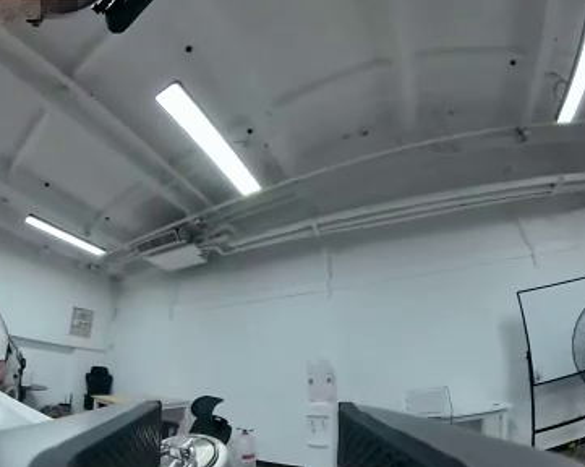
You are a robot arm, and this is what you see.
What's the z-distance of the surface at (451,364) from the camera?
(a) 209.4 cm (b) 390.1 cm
a
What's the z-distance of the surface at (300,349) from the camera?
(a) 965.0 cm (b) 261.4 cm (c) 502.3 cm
b
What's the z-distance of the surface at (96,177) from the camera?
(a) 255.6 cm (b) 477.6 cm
a
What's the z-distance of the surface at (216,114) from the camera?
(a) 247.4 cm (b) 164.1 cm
a
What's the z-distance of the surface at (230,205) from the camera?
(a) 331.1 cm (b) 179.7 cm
a
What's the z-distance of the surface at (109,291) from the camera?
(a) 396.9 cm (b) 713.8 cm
a
